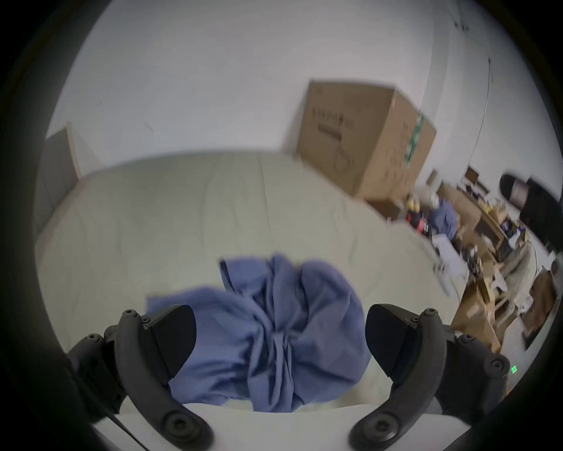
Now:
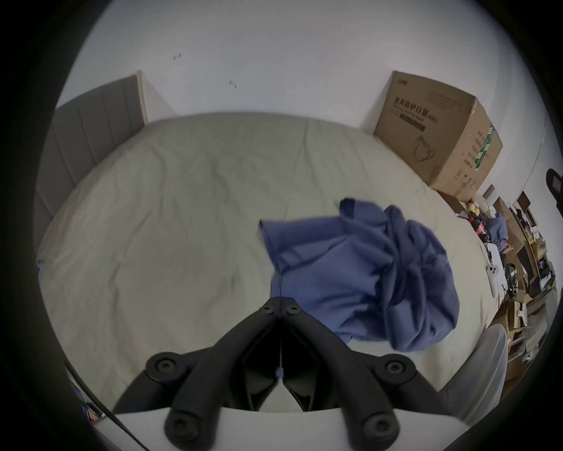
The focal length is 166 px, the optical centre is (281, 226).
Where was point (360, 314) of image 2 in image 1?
[231, 374]
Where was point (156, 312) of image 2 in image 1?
out of view
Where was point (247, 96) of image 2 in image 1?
[165, 138]
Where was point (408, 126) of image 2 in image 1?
[326, 139]
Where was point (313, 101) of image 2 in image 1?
[228, 132]
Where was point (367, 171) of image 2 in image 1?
[269, 206]
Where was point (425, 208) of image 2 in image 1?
[340, 229]
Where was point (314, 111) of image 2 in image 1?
[231, 142]
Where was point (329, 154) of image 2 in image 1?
[229, 195]
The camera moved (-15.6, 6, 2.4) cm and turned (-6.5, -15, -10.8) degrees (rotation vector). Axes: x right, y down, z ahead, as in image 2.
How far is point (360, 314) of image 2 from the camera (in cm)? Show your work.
In image 1: (231, 374)
Lens distortion: too large to triangulate
Estimated depth: about 17.6 cm
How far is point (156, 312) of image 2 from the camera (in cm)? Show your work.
In image 1: out of view, so can't triangulate
Estimated depth: about 15.4 cm
